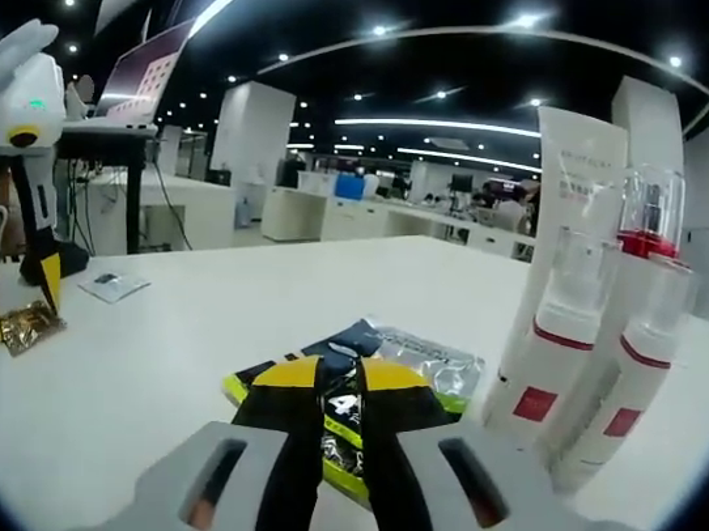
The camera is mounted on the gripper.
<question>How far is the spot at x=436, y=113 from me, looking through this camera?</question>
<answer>Approx. 3.94 m.</answer>
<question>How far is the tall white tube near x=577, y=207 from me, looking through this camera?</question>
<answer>Approx. 0.10 m.</answer>
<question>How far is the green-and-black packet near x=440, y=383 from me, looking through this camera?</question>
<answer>Approx. 0.19 m.</answer>
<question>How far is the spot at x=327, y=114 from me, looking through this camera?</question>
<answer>Approx. 4.56 m.</answer>
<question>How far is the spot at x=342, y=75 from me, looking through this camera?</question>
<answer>Approx. 3.48 m.</answer>
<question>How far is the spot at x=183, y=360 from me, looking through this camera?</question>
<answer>Approx. 0.16 m.</answer>
